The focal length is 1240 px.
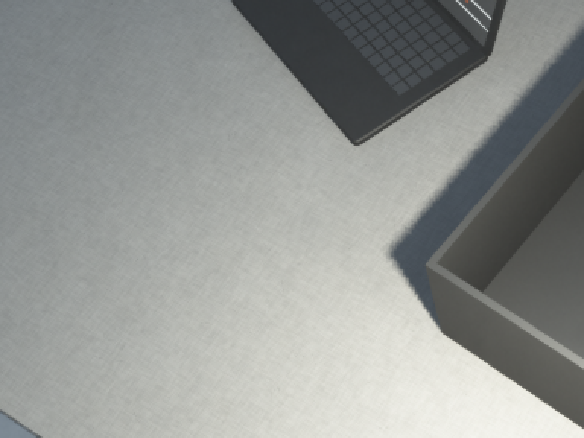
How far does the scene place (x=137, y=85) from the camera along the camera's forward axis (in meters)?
1.667

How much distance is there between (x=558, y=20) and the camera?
158.1 cm

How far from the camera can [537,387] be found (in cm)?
130.8

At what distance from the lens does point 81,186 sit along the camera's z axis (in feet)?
5.265

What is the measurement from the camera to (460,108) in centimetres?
154.5

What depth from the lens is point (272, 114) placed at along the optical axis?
5.247 feet

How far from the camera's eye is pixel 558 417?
132.2 cm
